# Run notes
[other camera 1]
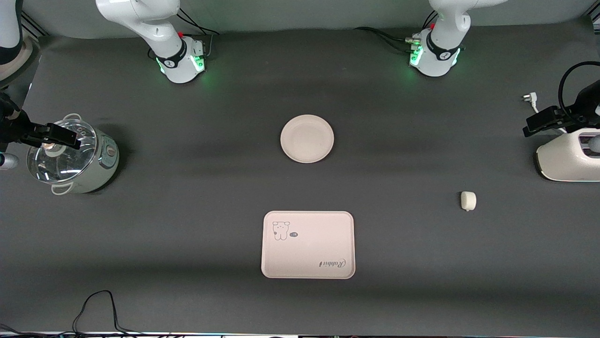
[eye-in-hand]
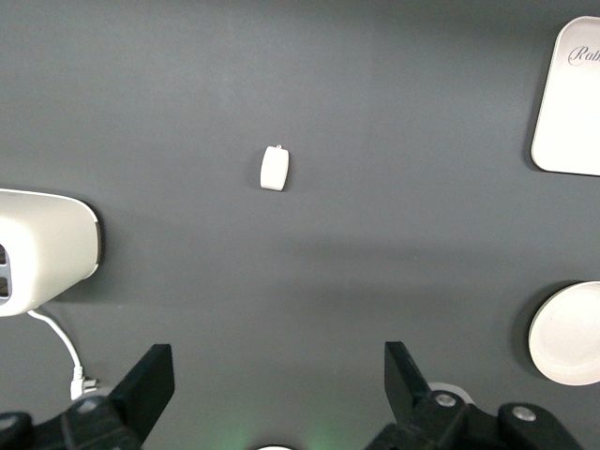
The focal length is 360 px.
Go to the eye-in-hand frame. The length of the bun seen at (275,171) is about 0.07 metres.
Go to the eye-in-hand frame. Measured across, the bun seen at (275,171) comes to 0.04 metres.
